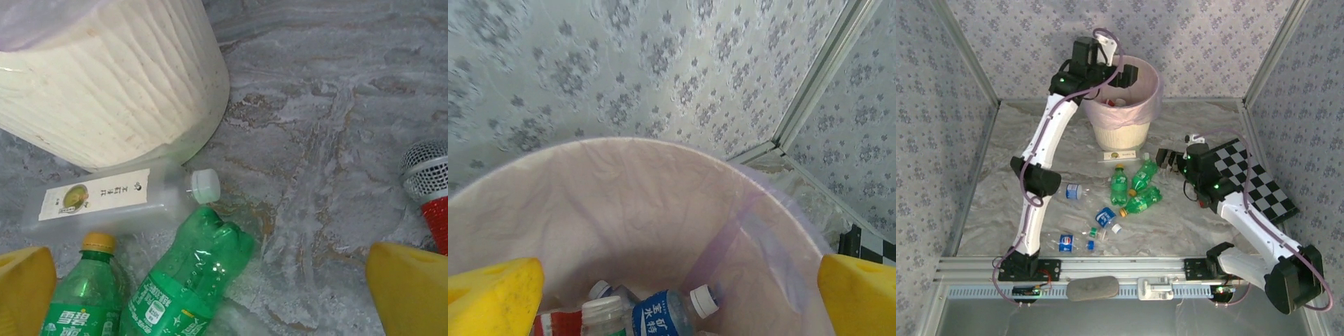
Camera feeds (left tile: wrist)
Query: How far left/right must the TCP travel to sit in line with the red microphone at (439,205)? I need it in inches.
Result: right by 6.0 inches
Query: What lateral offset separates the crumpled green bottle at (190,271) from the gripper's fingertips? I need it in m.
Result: left by 0.013 metres
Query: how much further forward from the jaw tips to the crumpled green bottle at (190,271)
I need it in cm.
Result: 10.2 centimetres
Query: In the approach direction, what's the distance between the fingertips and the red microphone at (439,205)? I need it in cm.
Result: 10.1 centimetres
